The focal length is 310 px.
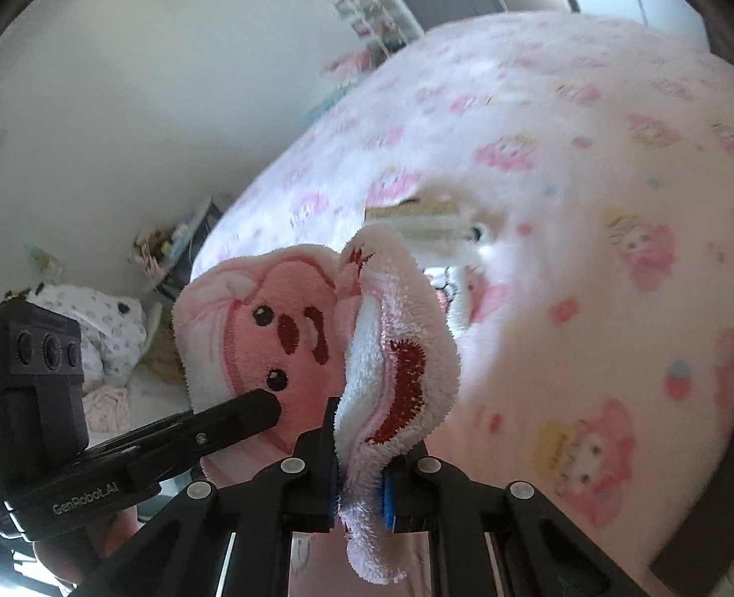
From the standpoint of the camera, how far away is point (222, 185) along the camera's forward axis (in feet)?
5.56

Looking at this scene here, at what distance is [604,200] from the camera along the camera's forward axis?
0.792 ft

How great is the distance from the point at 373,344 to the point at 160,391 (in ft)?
4.80

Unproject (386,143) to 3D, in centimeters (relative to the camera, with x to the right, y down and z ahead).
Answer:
(3.7, -27.8, 50.1)

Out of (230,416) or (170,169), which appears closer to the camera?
(230,416)

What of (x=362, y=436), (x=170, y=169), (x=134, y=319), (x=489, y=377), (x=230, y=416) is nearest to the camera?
(x=362, y=436)

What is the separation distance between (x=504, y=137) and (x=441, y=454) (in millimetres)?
402

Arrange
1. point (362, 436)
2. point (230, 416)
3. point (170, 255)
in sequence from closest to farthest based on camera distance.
point (362, 436) < point (230, 416) < point (170, 255)

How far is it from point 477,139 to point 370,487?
45.1 centimetres

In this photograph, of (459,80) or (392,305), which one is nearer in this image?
(392,305)

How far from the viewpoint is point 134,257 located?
1.34 m

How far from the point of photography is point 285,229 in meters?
0.52

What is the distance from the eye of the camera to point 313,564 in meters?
0.21

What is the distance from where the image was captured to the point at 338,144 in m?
0.61

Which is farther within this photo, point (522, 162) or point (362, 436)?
point (522, 162)

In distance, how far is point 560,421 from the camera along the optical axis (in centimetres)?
18.3

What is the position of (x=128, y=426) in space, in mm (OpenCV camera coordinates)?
(-911, 463, 833)

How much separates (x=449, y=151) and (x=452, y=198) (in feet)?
0.35

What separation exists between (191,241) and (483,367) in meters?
1.45

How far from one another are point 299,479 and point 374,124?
25.66 inches

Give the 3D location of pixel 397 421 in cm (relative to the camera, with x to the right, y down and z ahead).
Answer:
(0.8, 3.3, 7.8)

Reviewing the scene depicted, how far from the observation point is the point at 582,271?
0.23m

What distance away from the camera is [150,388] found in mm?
1089
